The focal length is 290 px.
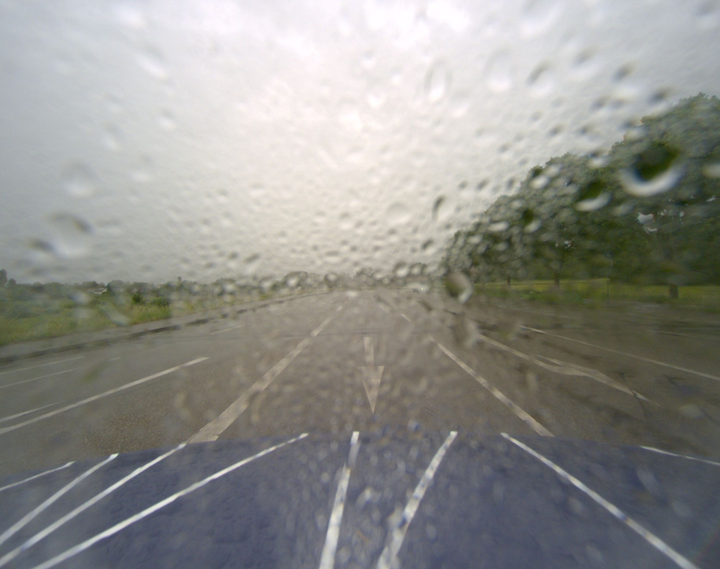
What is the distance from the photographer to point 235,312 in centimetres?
1826

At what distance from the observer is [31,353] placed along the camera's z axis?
832 cm

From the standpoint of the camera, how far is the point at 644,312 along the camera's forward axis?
44.6 ft

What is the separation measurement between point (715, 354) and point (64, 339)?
18446mm

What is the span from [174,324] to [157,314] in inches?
85.1

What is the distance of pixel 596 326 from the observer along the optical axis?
32.6 feet

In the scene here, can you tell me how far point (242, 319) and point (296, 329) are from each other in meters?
5.86

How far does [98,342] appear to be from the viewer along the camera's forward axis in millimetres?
9659

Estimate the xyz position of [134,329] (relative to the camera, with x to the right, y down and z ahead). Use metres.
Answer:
(-9.65, 1.94, 12.22)

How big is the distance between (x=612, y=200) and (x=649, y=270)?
48678mm

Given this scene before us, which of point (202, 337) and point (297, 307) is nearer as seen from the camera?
point (202, 337)

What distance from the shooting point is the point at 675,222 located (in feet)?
54.7

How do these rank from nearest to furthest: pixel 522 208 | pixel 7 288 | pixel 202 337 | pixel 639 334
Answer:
pixel 639 334
pixel 202 337
pixel 522 208
pixel 7 288

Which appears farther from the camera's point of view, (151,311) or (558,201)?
(558,201)

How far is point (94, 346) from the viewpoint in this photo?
30.7 feet

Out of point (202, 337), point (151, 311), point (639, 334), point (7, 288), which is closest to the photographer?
point (639, 334)

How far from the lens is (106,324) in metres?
12.4

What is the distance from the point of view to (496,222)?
34575 mm

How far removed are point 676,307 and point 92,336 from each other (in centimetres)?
2485

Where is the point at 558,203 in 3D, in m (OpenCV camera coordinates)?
(15.48, -6.29, 22.92)

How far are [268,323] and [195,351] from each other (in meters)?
5.65

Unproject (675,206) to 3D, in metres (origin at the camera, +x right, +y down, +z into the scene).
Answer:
(17.56, -4.31, 16.40)
